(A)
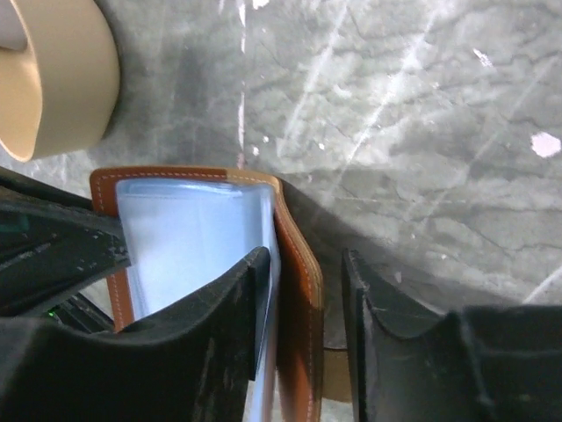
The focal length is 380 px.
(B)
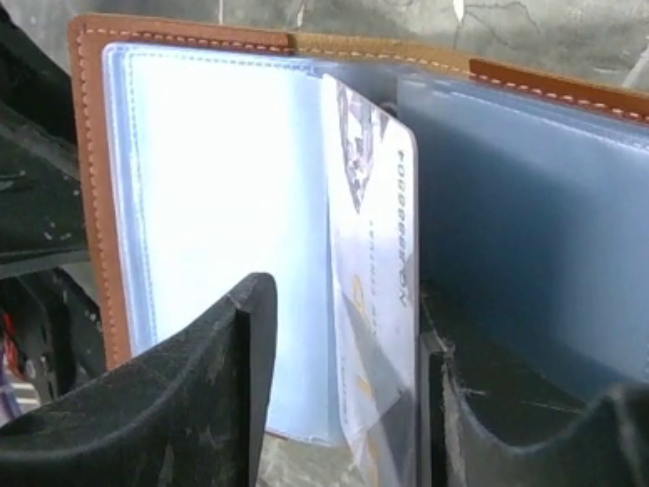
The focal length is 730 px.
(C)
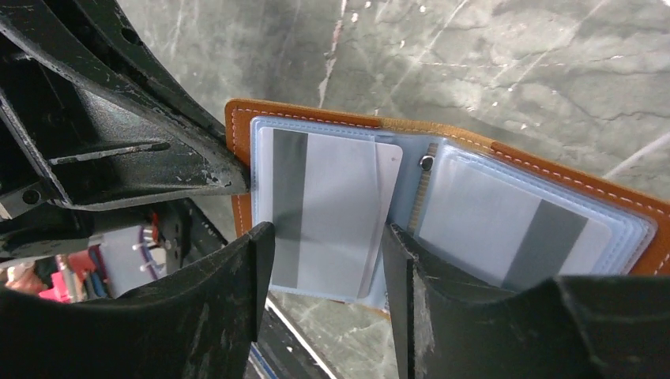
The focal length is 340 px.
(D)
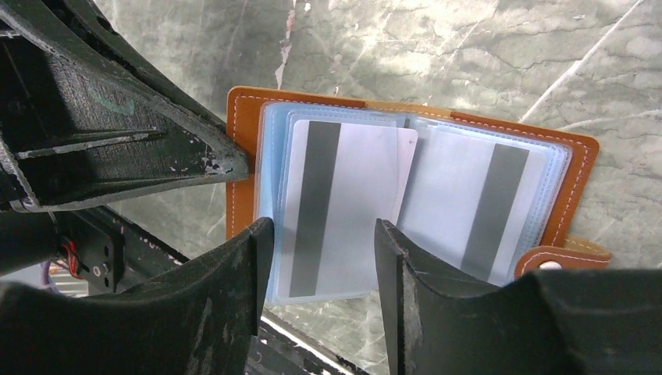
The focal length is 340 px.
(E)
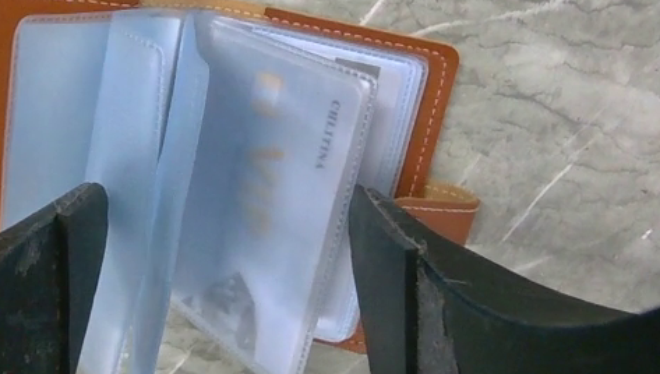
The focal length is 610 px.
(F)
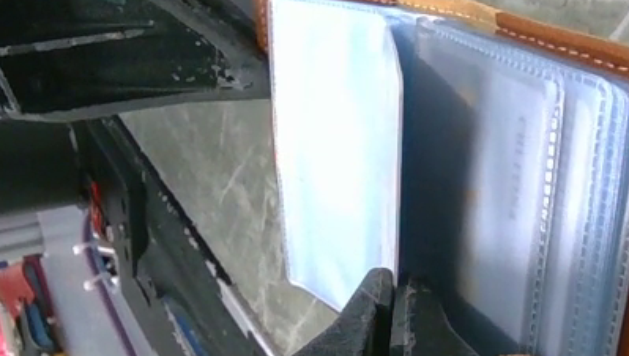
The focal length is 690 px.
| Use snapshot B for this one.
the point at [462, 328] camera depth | 110 mm |
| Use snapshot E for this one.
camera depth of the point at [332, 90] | 136 mm |
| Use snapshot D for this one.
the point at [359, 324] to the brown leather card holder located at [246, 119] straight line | 139 mm |
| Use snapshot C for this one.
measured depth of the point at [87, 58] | 126 mm |
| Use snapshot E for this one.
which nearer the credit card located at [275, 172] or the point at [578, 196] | the credit card located at [275, 172] |
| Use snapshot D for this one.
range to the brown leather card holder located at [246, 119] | 142 mm |
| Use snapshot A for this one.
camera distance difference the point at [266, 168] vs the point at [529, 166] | 68 mm |
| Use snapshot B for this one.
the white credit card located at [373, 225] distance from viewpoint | 124 mm |
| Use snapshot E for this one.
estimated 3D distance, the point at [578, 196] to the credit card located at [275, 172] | 101 mm |
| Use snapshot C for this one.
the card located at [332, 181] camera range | 133 mm |
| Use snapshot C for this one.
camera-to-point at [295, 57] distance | 192 mm |
